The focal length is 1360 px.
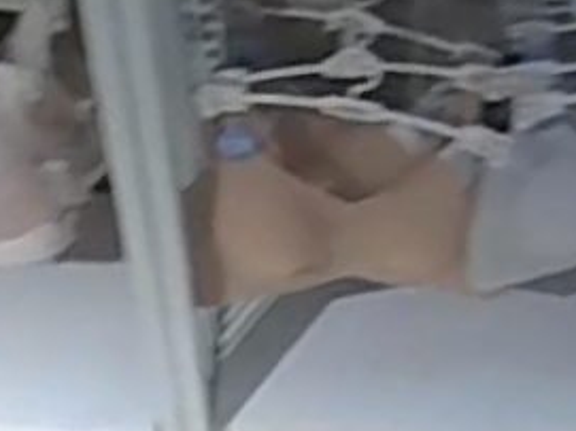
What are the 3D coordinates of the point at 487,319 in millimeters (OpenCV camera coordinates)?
(206, 108, 1409)

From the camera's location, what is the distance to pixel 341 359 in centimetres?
144.7

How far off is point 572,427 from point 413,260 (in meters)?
0.293

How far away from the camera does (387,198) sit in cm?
127.5

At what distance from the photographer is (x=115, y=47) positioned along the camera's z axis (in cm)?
109.8

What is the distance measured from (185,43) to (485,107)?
0.436m

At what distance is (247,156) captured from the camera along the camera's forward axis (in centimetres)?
123.6

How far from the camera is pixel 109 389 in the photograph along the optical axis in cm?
154.9

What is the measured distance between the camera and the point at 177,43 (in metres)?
1.508

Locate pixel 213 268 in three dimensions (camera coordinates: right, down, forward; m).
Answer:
(-0.072, 0.052, 1.313)

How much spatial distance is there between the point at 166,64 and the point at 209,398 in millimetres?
458

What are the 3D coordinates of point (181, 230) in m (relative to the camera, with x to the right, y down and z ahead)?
(-0.097, 0.014, 1.227)

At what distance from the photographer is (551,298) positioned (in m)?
1.380

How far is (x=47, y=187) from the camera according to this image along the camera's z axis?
1.269 metres

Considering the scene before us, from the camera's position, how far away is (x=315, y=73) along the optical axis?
1.205 m

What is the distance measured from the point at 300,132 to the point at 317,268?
15.2 cm
